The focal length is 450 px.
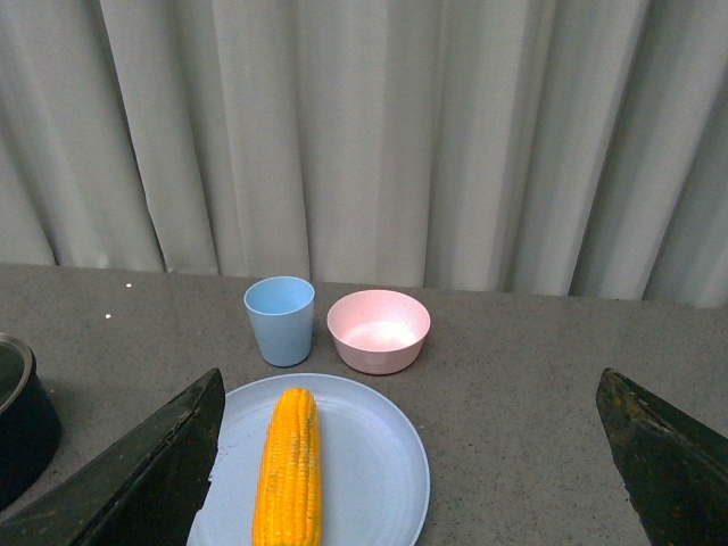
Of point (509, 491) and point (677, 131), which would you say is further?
point (677, 131)

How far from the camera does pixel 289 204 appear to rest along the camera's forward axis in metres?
0.614

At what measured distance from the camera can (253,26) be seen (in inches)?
19.50

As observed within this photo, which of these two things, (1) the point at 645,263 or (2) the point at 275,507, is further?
(1) the point at 645,263

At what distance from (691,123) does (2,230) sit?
0.952 meters

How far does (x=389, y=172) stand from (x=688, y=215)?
40.5 centimetres

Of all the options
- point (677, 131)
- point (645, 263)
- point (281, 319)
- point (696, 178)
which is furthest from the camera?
point (645, 263)

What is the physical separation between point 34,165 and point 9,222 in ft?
0.358

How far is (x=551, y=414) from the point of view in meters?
0.454

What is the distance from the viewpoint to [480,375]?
50.3 cm

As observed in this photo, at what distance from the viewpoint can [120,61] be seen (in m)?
0.512

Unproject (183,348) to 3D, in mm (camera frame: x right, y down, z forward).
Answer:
(-217, 84, 543)

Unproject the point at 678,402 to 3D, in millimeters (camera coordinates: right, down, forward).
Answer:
(329, 130, 470)

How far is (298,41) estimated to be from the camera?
52.4 centimetres

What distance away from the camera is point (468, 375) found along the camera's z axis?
0.503 m

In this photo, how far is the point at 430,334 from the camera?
1.867 ft

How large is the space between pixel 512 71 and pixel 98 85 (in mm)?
496

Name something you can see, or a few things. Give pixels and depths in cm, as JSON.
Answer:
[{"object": "plate", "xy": [364, 455], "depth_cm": 40.3}, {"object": "corn", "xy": [289, 468], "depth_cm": 33.4}]
